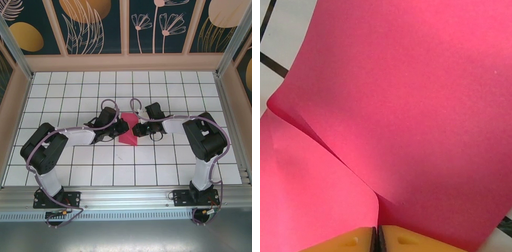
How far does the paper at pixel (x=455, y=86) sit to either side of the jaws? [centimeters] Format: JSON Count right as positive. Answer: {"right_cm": 2.2}
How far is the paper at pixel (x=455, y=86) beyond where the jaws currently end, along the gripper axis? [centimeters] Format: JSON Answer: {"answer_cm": 1.5}
